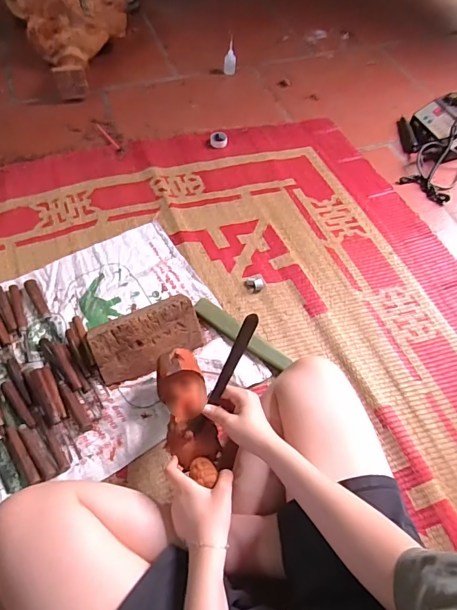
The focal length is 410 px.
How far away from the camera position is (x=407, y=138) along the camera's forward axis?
117.2 centimetres

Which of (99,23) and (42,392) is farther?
(99,23)

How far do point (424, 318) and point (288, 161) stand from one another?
0.558m

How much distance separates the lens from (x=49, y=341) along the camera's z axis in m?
0.817

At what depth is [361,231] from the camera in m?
0.999

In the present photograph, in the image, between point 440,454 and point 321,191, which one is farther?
point 321,191

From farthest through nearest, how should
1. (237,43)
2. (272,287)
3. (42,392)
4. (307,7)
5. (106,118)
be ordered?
(307,7), (237,43), (106,118), (272,287), (42,392)

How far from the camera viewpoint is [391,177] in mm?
1102

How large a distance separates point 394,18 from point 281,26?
19.59 inches

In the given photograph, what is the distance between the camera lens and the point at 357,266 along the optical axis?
0.954m

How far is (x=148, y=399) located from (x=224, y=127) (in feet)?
2.759

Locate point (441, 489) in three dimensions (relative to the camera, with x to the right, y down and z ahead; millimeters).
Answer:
(374, 323, 712)

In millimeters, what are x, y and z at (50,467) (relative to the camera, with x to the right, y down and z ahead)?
(-299, 274, 682)

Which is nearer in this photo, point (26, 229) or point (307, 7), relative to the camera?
point (26, 229)

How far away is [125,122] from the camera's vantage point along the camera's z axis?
1189mm

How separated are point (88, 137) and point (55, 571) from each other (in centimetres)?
107.6

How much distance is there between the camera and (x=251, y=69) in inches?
53.66

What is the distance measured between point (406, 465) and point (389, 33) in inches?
65.45

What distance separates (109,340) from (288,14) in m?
1.583

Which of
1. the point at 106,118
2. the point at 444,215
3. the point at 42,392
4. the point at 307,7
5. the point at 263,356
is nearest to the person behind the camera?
the point at 42,392

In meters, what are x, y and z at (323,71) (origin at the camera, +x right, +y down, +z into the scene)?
(0.320, -0.785, 1.364)

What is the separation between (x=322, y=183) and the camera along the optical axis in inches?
43.08

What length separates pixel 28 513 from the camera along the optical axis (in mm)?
502
